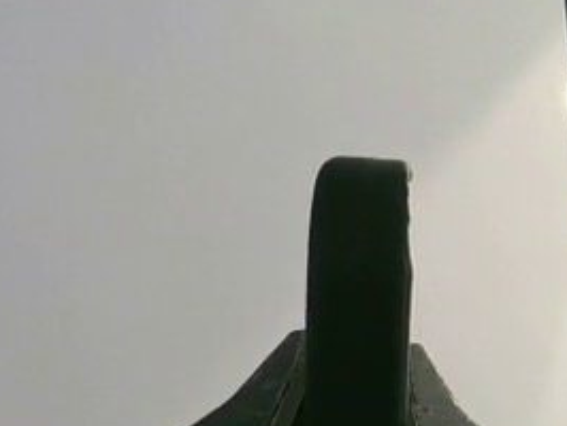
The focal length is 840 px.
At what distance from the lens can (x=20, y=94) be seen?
27.77 inches

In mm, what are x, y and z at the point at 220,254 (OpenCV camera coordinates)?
(-54, 37, 755)

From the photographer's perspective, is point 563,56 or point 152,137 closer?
point 152,137

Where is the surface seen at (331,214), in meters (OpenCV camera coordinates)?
(0.006, 0.000, 0.110)

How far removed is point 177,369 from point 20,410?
12.9 cm

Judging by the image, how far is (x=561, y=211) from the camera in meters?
0.876

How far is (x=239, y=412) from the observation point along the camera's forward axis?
10.4cm

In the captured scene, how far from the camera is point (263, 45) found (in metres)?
0.775

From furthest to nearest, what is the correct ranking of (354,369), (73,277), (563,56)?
(563,56) > (73,277) > (354,369)

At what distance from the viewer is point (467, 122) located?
84.3 cm

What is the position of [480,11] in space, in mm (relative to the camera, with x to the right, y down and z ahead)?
(202, -206, 851)

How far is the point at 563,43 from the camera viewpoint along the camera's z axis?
885mm

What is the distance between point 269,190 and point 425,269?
0.576ft

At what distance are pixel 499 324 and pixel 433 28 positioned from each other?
1.009ft

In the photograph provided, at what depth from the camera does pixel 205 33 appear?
29.87 inches

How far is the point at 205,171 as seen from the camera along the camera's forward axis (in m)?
0.754

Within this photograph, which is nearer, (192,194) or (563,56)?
(192,194)

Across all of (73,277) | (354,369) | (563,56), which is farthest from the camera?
(563,56)

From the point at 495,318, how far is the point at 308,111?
0.285 metres

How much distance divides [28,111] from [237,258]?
21.0 cm

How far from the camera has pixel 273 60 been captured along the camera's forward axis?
0.779 meters

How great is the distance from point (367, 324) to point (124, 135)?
25.51 inches
